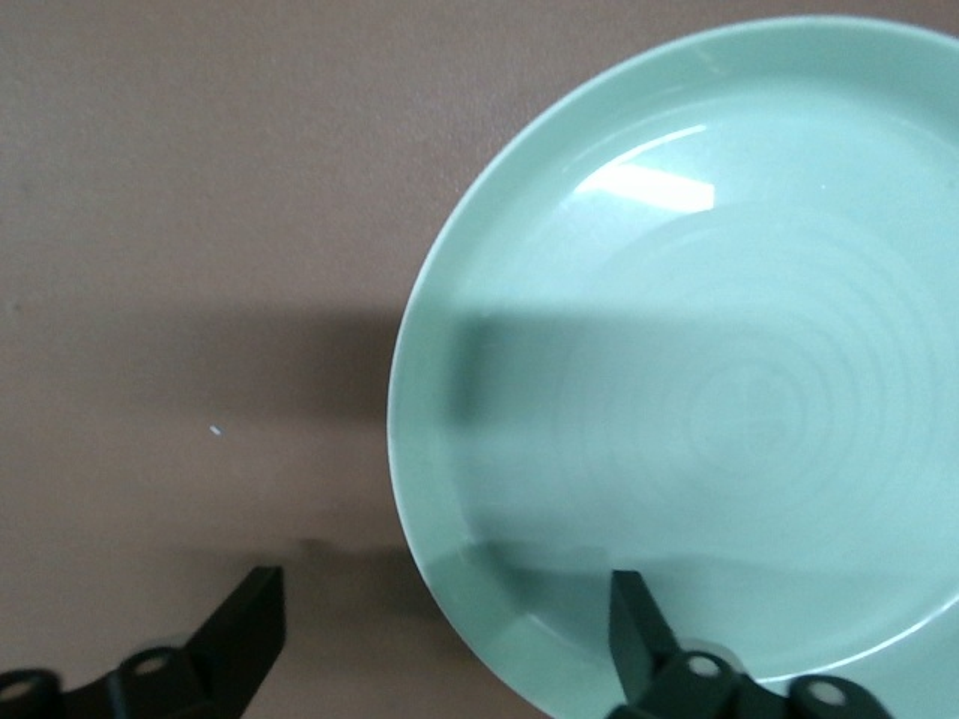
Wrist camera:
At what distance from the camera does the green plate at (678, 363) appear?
The camera is 0.151 metres from the green plate.
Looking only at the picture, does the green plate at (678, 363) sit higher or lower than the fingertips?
In the picture, the green plate at (678, 363) appears higher than the fingertips.
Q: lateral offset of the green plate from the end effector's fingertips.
Around 0.061 metres right.
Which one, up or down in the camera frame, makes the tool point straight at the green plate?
Needs to go up.
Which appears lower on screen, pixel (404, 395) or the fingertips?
The fingertips are lower in the picture.
